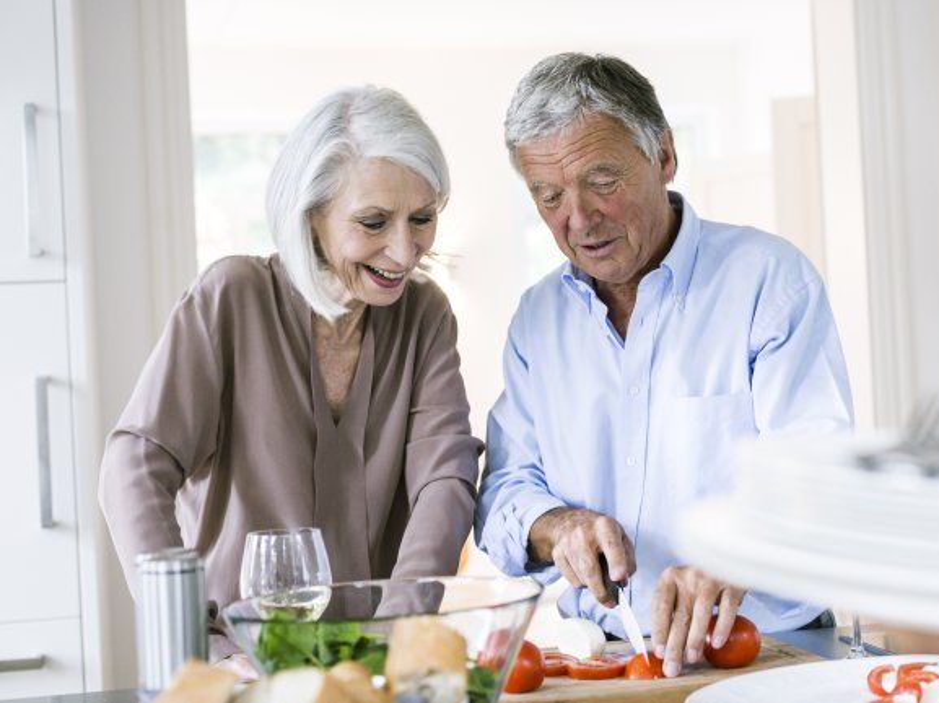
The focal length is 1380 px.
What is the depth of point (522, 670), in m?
1.526
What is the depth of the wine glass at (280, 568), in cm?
141.1
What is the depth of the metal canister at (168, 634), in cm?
120.0
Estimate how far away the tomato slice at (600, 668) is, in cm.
160.5
